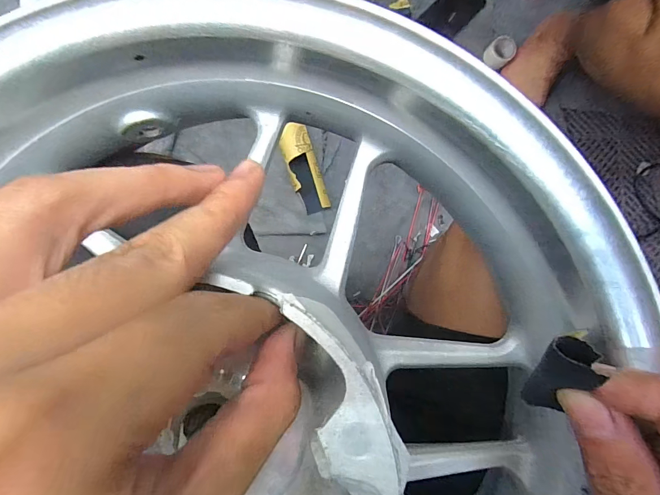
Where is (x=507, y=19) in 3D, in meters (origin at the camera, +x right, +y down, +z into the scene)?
(0.369, -0.474, 0.741)

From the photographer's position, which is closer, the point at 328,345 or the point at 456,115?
the point at 328,345

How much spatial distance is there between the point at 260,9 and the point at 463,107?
8.5 cm

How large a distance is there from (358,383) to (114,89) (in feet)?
0.54

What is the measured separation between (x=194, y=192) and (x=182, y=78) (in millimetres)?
79

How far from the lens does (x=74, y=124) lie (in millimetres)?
165

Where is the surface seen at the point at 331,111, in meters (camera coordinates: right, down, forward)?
(0.001, -0.065, 0.170)

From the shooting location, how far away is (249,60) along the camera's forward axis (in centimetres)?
15.3

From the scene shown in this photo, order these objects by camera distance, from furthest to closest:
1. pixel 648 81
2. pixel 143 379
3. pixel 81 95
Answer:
pixel 648 81 → pixel 81 95 → pixel 143 379

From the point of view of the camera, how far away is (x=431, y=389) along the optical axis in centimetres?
32.0

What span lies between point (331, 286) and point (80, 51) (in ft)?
0.46

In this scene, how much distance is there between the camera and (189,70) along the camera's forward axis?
15.8 centimetres

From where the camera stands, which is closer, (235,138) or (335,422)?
(335,422)

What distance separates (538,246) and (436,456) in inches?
4.36

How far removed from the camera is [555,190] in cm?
13.6

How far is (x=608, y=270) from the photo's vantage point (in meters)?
0.13

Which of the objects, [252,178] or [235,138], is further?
[235,138]

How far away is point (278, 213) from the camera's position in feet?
2.24

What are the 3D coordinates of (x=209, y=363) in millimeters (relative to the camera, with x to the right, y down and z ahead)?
(-27, 26, 79)

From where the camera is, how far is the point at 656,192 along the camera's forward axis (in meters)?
0.76

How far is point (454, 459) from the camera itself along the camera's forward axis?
17.4cm

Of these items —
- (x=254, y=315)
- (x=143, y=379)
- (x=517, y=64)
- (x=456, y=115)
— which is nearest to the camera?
(x=143, y=379)

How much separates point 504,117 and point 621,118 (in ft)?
2.82
